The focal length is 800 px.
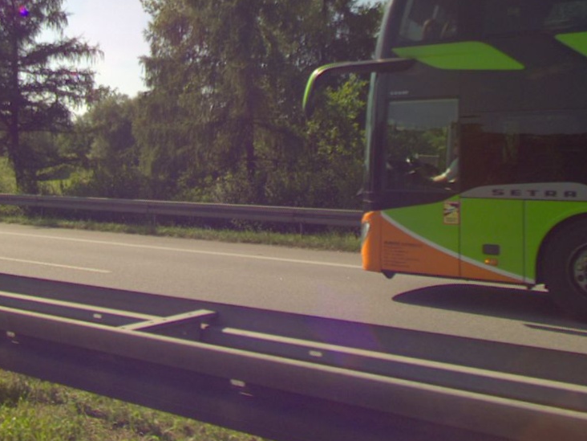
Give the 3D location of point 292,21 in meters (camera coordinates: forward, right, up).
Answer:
(21.12, -0.02, 5.06)

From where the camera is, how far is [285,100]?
20.4 m

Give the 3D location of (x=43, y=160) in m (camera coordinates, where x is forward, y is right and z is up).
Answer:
(25.49, -8.18, 1.86)

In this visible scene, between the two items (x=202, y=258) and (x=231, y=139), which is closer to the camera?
(x=202, y=258)

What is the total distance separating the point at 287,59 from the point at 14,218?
338 inches

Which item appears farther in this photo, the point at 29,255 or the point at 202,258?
the point at 202,258

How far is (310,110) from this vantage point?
21.9 metres

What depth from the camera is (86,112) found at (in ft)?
93.7

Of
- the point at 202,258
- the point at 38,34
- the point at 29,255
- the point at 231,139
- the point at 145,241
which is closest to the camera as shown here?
the point at 29,255

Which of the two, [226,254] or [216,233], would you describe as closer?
[226,254]

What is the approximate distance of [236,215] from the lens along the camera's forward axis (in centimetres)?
1796

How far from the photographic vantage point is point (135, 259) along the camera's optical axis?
13.0m

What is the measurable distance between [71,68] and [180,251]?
1484cm

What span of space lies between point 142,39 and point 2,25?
19.2m

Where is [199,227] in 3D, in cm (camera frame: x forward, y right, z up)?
(2190, -257, -21)

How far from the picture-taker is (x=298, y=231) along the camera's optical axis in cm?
2016

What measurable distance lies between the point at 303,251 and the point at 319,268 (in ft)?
10.8

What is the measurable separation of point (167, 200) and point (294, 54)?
5.48 meters

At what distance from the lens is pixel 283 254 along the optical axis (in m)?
15.1

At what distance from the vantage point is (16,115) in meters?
26.5

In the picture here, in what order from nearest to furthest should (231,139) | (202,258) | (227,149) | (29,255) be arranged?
(29,255)
(202,258)
(227,149)
(231,139)

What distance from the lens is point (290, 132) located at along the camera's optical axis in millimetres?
23647

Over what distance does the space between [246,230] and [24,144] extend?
29.6 feet
